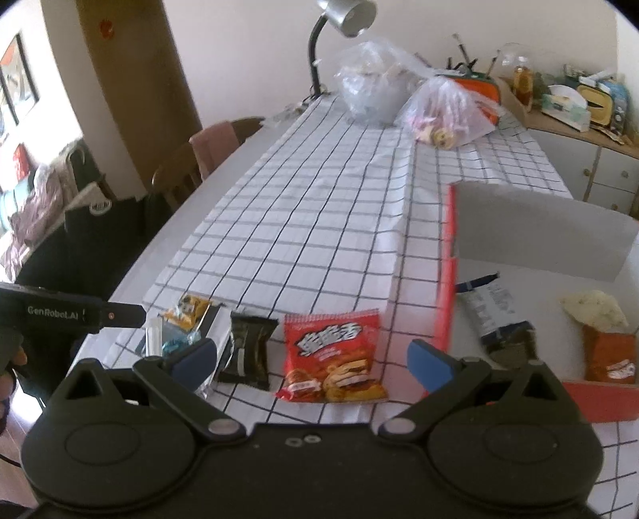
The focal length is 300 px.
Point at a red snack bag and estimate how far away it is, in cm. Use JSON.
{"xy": [329, 350], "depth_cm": 26.8}
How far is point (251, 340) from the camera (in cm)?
28.4
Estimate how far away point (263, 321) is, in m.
0.299
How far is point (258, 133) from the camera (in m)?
0.810
